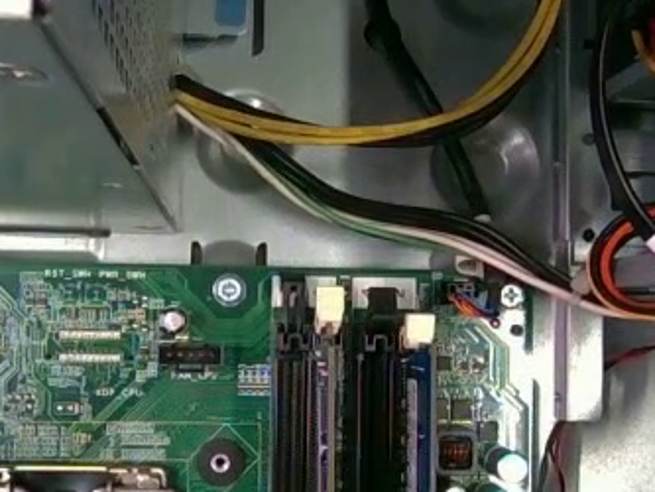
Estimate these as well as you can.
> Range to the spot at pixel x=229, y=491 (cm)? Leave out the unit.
19.4
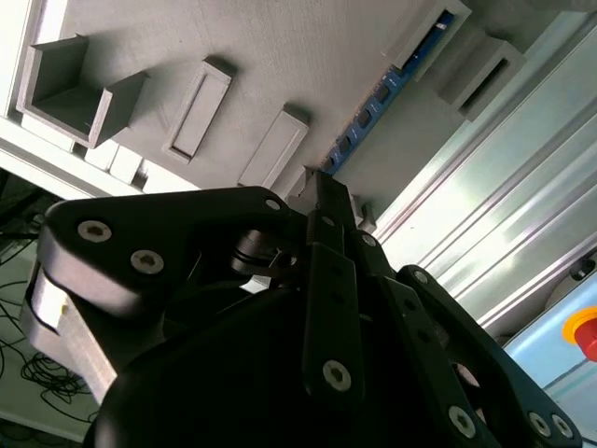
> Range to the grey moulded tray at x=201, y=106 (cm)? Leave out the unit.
19.7
